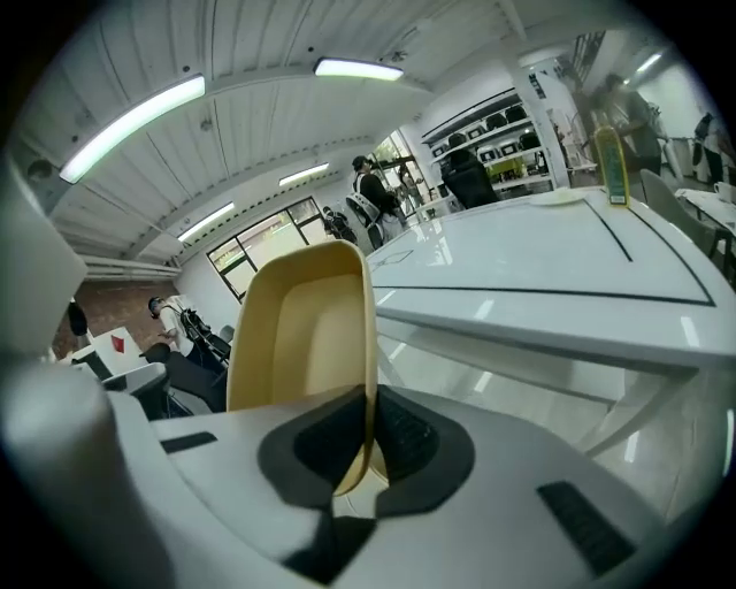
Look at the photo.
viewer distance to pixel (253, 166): 2.36 m
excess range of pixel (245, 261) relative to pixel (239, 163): 2.17 m
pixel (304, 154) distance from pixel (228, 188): 1.66 m
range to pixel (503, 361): 0.29 m
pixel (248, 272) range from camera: 4.31 m
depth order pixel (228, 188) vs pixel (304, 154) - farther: pixel (304, 154)
